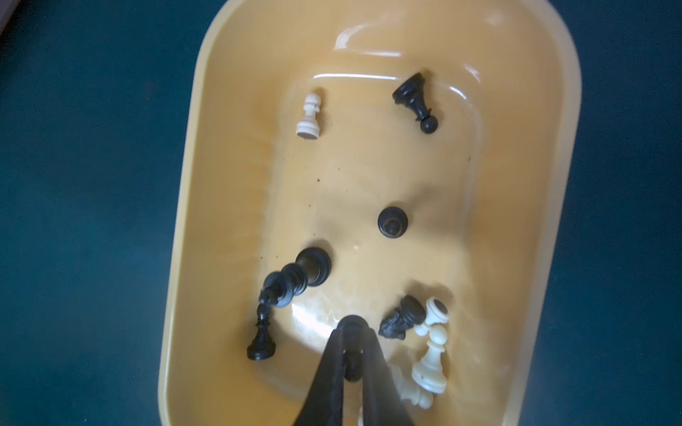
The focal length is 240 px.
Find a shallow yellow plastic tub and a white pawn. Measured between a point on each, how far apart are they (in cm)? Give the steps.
Shallow yellow plastic tub: pixel (275, 192), depth: about 17.7 cm
White pawn: pixel (306, 127), depth: about 16.0 cm
Gap across the image: about 4.7 cm
Depth gap = 17.7 - 16.0 = 1.7 cm
Total distance = sqrt(gap across the image^2 + depth gap^2) = sqrt(4.7^2 + 1.7^2) = 5.0 cm
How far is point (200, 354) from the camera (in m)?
0.141
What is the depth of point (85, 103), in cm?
22.6
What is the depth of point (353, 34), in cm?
14.2
